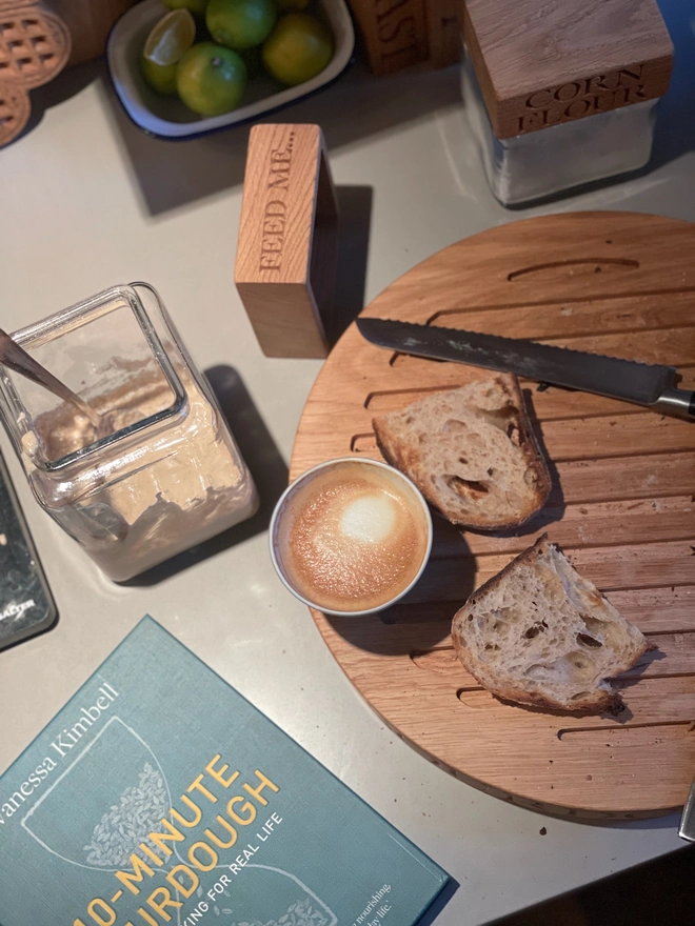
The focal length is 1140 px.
What's the depth to the wooden block with text seen at (288,240)? Give it in mm. Digits only. 642
Could you tell me the width of the lime seen at (297,48)? Give it in mm. Digits only. 44
Does the metal espresso cup seen at (343,478) have a width larger than 100 millimeters? no
width check, the sourdough starter seen at (146,472) vs 180 millimeters: is it wider no
